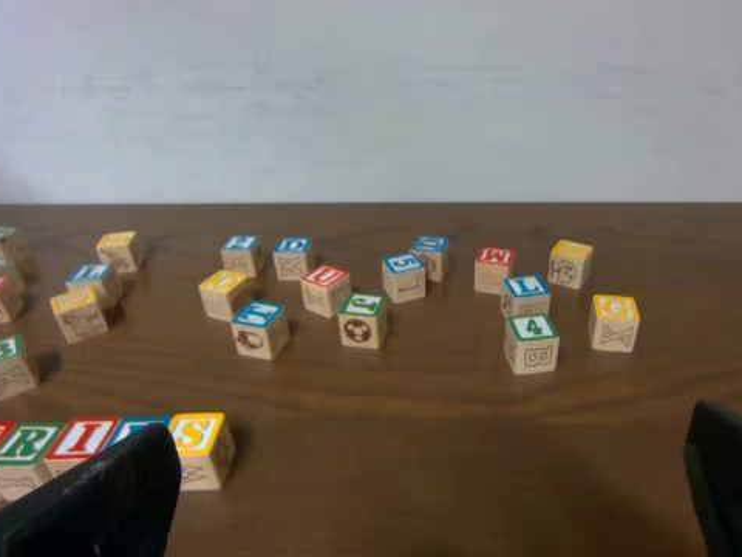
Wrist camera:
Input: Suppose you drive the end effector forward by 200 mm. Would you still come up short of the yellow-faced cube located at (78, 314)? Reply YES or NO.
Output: YES
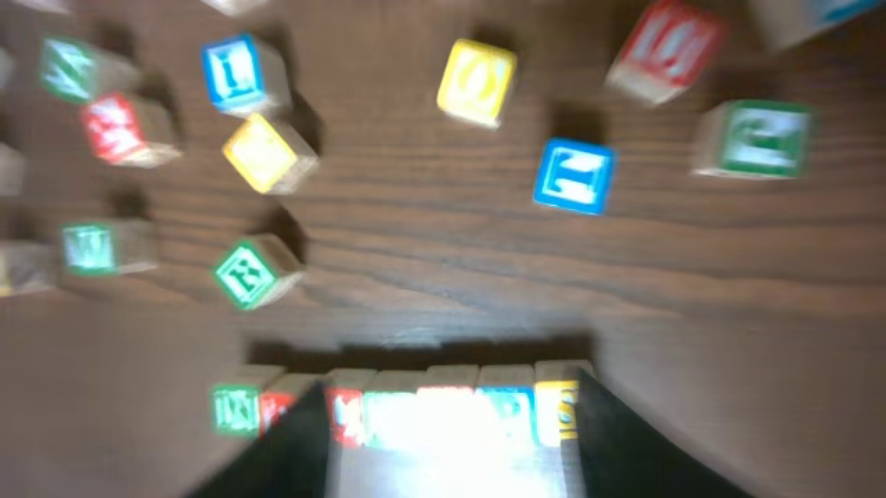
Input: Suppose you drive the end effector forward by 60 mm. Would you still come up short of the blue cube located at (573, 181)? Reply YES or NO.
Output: YES
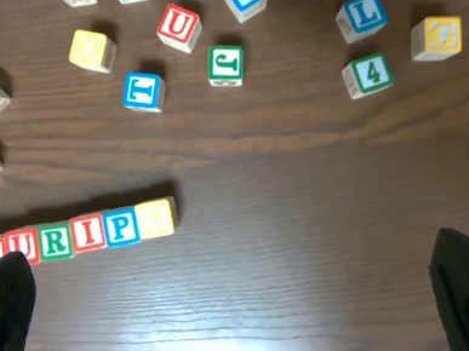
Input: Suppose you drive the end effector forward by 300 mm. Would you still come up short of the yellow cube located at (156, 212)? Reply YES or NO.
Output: NO
